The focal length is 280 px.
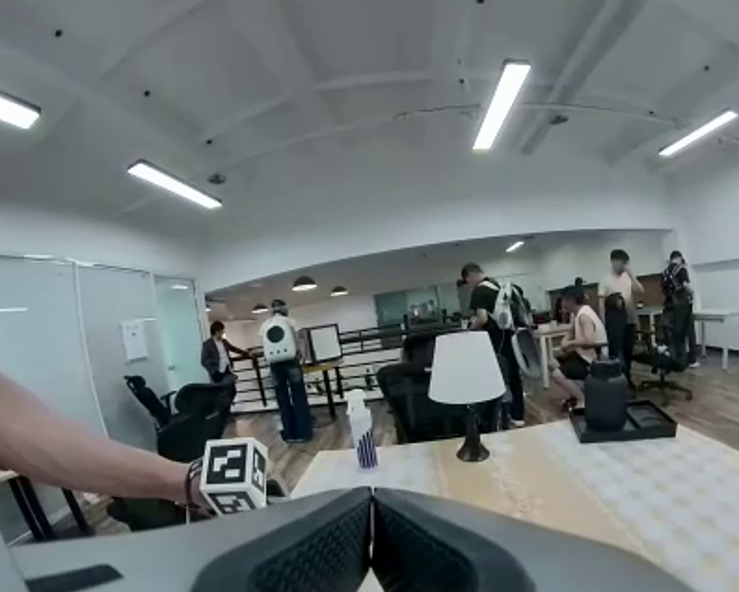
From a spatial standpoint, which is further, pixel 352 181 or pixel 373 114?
pixel 352 181

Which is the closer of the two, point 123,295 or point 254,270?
point 123,295

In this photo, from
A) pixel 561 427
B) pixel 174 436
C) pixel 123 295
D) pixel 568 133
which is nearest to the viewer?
pixel 561 427

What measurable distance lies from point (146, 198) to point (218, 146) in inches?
45.48

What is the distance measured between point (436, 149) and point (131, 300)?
14.726 ft

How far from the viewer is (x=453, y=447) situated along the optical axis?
778mm

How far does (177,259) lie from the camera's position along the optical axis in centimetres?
392.0

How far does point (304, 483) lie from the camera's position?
0.686 meters

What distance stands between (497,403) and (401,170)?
12.099 feet

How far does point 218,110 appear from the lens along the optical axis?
271.9cm

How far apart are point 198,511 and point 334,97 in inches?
145.82

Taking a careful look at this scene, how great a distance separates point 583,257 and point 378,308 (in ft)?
13.732

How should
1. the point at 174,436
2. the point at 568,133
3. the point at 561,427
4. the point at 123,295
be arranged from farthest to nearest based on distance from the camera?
1. the point at 568,133
2. the point at 123,295
3. the point at 174,436
4. the point at 561,427

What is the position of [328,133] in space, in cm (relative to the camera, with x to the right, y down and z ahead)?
(-37.6, -151.5, 251.6)

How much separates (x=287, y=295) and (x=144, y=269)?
2877 mm

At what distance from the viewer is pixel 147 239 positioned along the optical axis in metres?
3.382

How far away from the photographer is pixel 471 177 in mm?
3818

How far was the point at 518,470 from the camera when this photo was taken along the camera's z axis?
57.5cm

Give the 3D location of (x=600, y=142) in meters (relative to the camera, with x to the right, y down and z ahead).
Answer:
(3.300, -2.420, 3.312)

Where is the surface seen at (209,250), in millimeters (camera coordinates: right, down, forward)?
(-2588, -810, 4335)

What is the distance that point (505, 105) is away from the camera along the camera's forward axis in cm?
203.6

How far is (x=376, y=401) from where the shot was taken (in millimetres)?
3970
